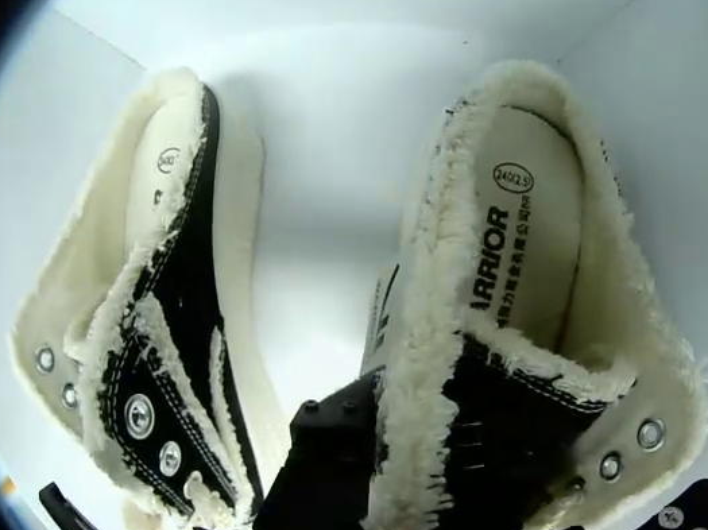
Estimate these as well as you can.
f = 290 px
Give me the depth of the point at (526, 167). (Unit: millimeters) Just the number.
100
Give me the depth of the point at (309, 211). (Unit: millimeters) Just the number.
126
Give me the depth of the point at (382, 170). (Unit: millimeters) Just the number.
123
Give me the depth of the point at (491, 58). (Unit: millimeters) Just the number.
115
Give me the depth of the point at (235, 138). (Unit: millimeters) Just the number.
123
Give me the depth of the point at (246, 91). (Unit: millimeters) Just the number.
123
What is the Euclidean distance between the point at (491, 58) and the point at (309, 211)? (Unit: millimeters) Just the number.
132
